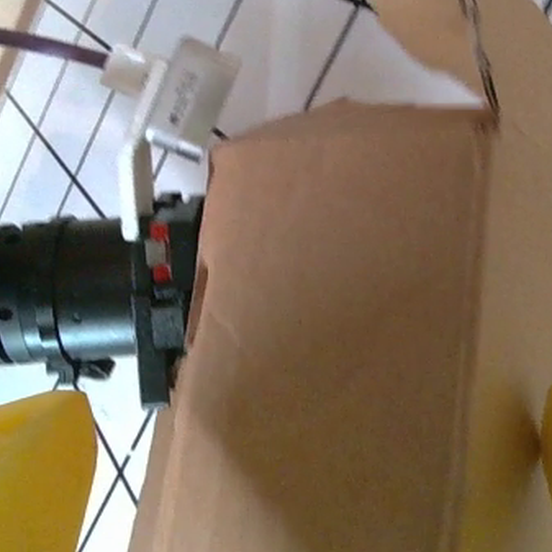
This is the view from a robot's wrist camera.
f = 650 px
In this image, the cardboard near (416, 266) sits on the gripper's right.
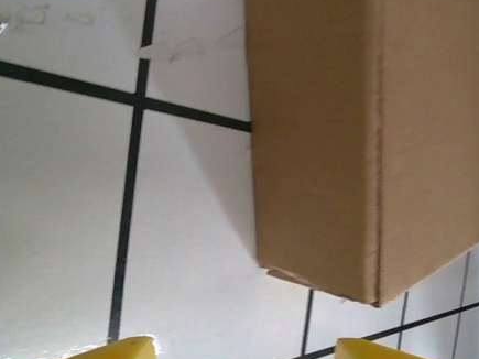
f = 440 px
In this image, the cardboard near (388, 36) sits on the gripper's right.
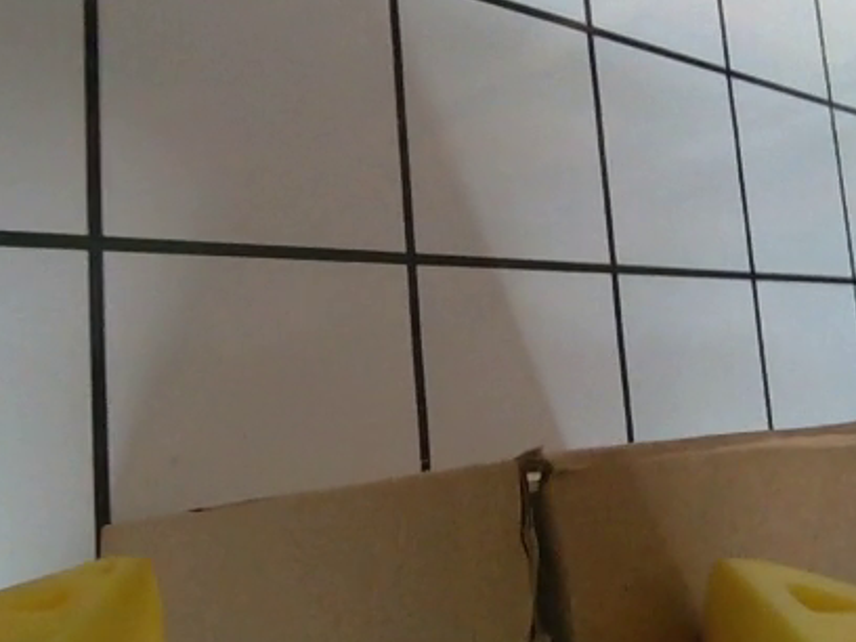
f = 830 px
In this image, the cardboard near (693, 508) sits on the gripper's right.
